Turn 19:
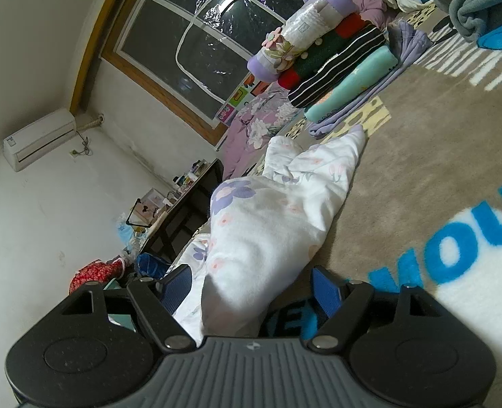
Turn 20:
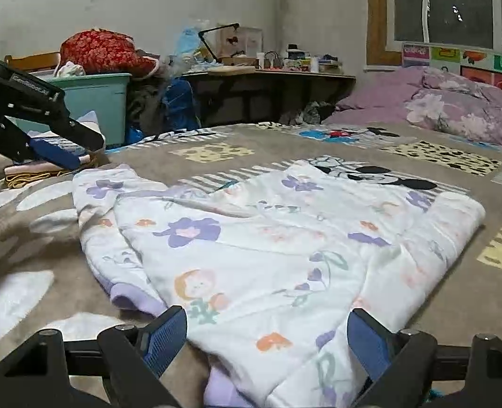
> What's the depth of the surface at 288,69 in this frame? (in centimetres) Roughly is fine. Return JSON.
{"estimate_cm": 189}
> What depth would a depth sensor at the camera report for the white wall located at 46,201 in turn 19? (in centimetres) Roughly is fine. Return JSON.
{"estimate_cm": 161}
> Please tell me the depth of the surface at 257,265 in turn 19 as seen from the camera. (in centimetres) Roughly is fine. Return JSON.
{"estimate_cm": 14}
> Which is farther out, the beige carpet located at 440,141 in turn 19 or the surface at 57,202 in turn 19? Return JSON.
{"estimate": "surface at 57,202 in turn 19"}
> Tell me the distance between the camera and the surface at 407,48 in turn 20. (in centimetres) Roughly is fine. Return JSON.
{"estimate_cm": 167}
